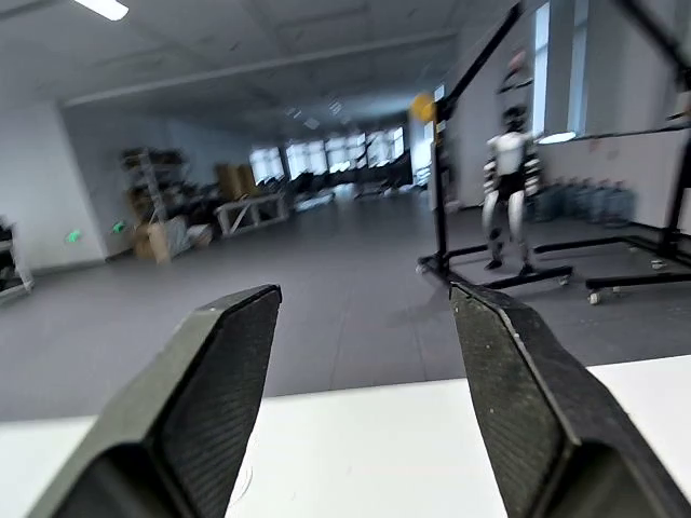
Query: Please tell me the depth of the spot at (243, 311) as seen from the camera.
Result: Roughly 7.8 cm from the viewpoint.
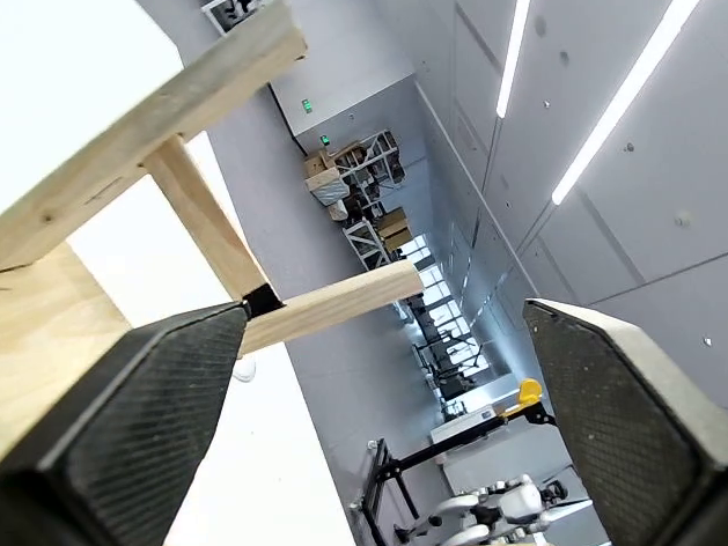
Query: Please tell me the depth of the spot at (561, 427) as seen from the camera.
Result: Roughly 7.8 cm from the viewpoint.
